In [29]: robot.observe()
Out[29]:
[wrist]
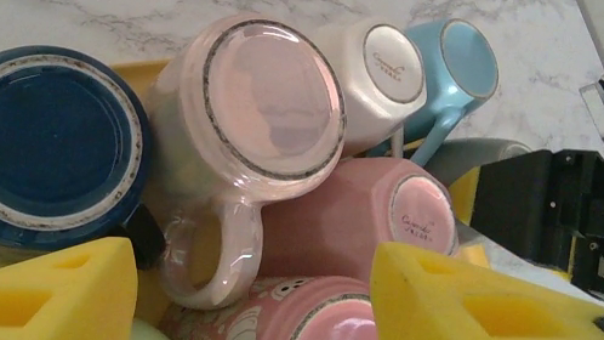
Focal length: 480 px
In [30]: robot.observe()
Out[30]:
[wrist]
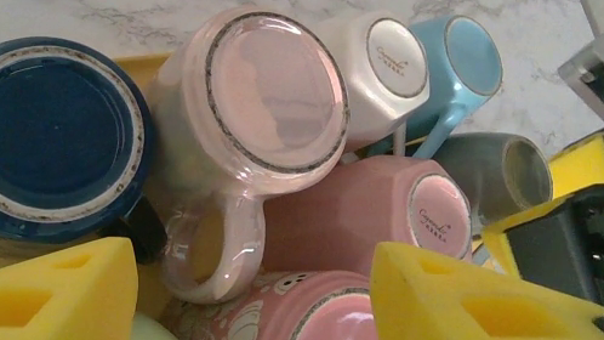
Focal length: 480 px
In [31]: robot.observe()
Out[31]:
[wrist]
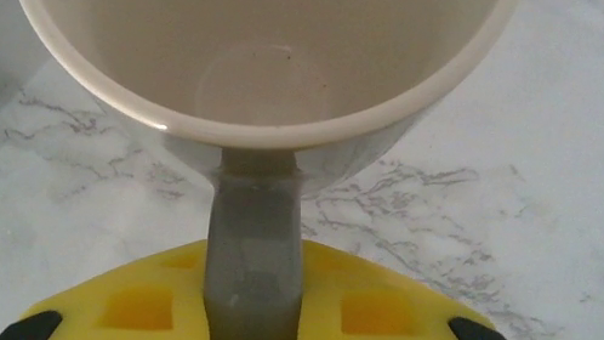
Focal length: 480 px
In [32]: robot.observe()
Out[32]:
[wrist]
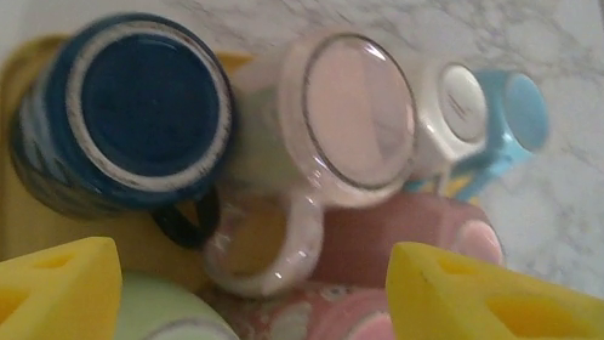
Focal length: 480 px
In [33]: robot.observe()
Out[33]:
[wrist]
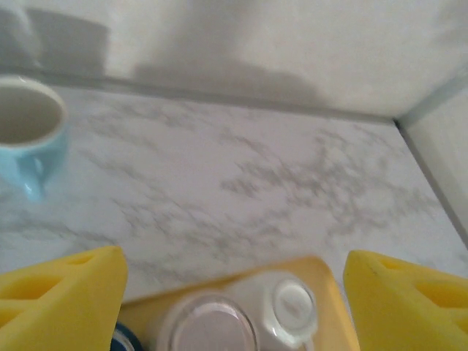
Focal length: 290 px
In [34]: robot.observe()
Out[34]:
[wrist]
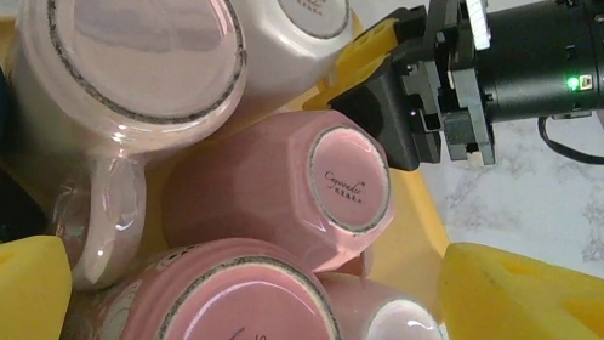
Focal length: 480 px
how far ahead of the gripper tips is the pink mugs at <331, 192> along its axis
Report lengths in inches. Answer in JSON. {"estimate_in": 3.5}
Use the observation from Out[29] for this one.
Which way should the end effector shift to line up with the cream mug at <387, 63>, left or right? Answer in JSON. {"estimate": "right"}
